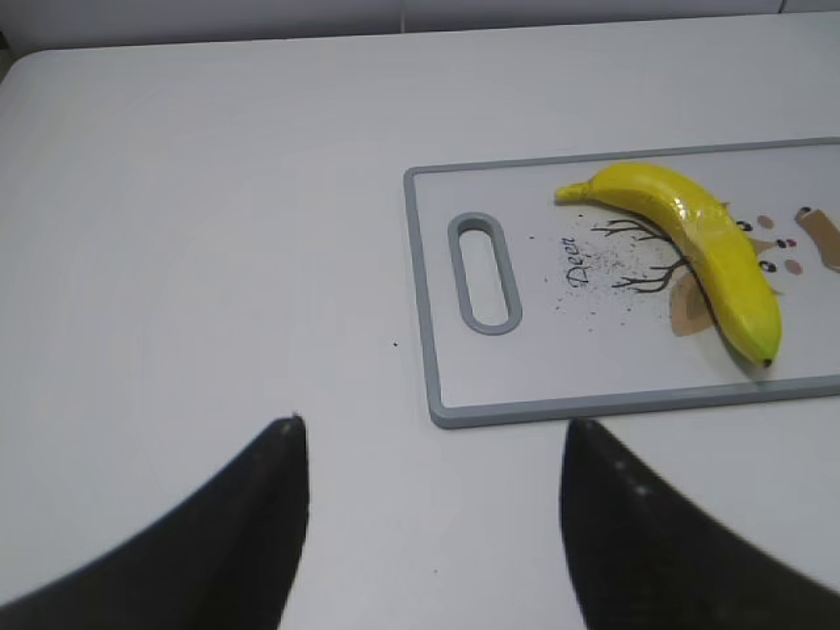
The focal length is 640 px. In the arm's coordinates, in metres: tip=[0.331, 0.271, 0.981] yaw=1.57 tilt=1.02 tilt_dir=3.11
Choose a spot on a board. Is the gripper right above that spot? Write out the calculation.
Board: at (433, 355)
Where the gripper would land: below the image
Error right in the image ~ 0.013 m
Error up in the image ~ 0.171 m
Image right, in the arm's axes = (cos(yaw), sin(yaw)) = (cos(1.57), sin(1.57)) = (0.001, 1.000)
Image up, in the arm's axes = (-sin(yaw), cos(yaw)) = (-1.000, 0.001)
Move = error right * image right + error up * image up = 0.013 * (0.001, 1.000) + 0.171 * (-1.000, 0.001) = (-0.171, 0.013) m
Target = tip + move = (0.331, 0.271) + (-0.171, 0.013) = (0.160, 0.284) m
Distance to move = sqrt((-0.171)**2 + 0.013**2) = 0.171 m
Lined up (within 0.02 m)? 0.171 >= 0.02, so no
